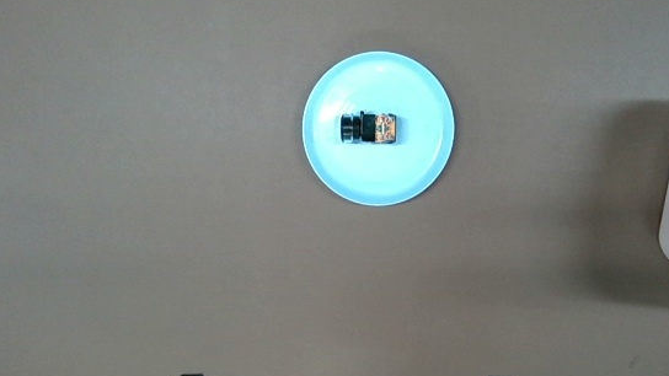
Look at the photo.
Width across the light blue plate located at (374, 81), please. Answer in m. Roughly is fine. Answer: 0.18 m.
So how far away from us is the light blue plate located at (374, 81) in this picture (m)? Roughly is fine. Answer: 0.58 m.
